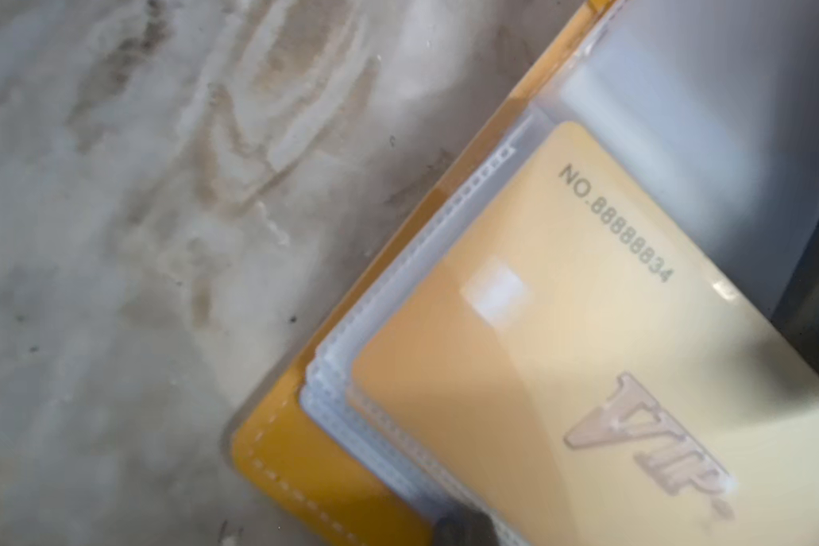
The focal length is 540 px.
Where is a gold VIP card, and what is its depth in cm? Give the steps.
Location: (575, 362)
Edge pixels: (517, 532), (735, 289)
Apparent size = √((735 - 517)² + (532 - 289)²) = 326 px
Physical size ≈ 5.3 cm
Depth = focal length · physical size / apparent size = 540 · 5.3 / 326 = 8.8 cm
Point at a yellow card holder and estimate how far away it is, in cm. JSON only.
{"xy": [289, 455], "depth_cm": 9.0}
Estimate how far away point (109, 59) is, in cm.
9.3
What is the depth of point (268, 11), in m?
0.106
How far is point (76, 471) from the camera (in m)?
0.081
